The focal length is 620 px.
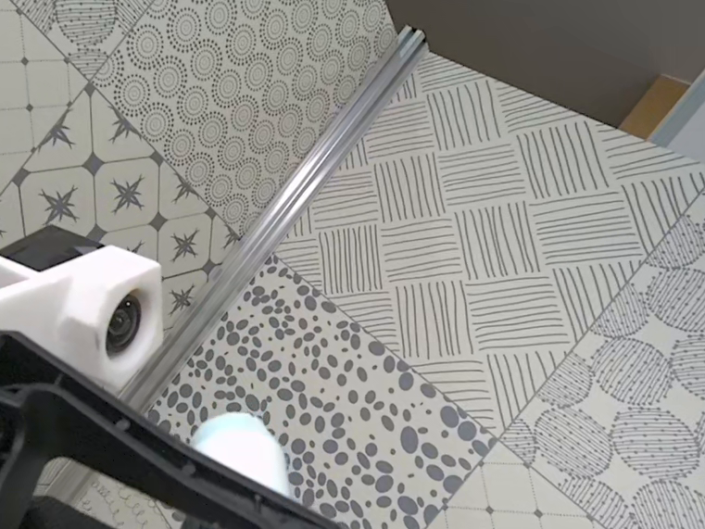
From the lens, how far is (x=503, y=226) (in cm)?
74.8

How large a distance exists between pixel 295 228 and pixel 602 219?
37.1cm

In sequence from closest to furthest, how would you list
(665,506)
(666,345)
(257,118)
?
(665,506) < (666,345) < (257,118)

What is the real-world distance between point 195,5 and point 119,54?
0.094m

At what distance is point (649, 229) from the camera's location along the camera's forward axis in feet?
2.243

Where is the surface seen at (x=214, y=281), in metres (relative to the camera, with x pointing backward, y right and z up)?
(-0.840, -0.195, -0.022)

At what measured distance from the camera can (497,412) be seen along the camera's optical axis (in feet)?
2.158

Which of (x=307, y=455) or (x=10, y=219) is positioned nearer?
(x=10, y=219)

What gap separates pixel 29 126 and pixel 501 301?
20.26 inches

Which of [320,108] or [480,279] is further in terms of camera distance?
[320,108]

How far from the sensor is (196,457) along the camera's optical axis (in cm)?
11.1

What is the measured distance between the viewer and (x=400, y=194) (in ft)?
2.697

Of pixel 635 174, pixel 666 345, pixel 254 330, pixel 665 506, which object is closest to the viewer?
pixel 665 506

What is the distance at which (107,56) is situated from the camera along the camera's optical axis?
600mm

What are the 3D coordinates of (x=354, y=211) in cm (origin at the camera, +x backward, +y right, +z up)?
(-83.8, -0.5, 6.2)

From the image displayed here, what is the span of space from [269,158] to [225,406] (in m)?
0.306

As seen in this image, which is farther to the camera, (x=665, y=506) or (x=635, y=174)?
(x=635, y=174)

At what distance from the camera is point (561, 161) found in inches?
29.68

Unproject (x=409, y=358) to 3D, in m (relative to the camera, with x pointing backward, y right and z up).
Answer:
(-0.721, 0.058, -0.101)

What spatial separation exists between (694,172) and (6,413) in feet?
2.350

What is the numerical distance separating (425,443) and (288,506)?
0.584 meters

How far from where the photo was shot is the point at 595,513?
0.586 m

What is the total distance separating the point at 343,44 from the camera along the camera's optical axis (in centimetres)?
81.9
